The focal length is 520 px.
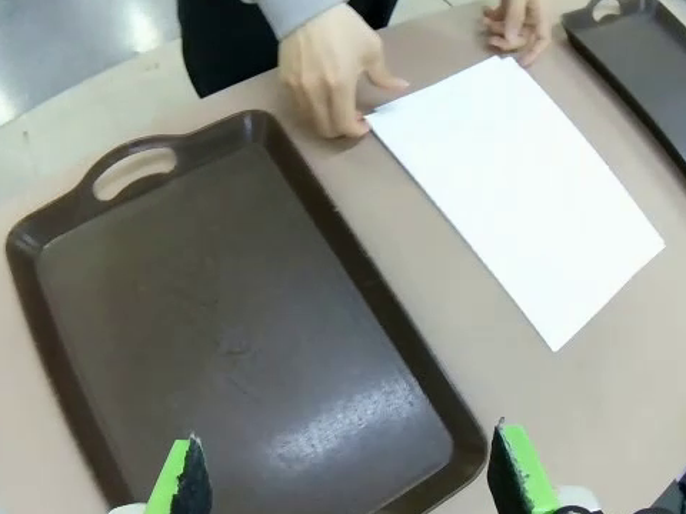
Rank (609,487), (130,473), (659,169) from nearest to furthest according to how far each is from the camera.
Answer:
(130,473) < (609,487) < (659,169)

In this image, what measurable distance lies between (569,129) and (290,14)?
1.133ft

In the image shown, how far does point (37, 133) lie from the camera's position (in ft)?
4.958

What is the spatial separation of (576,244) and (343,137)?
0.264 meters

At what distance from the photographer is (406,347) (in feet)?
1.389

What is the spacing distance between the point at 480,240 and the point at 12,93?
5.973 ft

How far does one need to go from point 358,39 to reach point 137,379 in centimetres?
35.3

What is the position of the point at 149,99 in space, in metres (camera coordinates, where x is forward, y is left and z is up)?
(1.594, 0.642, 0.534)

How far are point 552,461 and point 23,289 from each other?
1.626 feet

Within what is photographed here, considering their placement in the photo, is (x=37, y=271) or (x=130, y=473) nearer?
(x=130, y=473)

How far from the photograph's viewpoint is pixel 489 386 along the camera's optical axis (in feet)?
1.420

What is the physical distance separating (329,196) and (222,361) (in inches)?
6.67

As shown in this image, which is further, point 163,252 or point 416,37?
point 416,37

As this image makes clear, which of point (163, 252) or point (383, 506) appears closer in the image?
point (383, 506)

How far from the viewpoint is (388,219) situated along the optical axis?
0.485m

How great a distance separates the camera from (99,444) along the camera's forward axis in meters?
0.367

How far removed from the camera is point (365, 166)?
50.5 centimetres

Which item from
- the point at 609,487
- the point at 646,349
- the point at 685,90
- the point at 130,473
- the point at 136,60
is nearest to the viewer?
the point at 130,473

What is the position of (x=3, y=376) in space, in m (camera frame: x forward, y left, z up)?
(0.386, 0.305, -0.104)

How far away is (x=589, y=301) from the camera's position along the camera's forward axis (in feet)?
1.563

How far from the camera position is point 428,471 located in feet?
1.294

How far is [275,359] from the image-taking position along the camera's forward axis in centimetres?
41.7

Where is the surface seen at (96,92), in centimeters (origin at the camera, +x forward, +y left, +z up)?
(159.1, 84.7, 58.2)
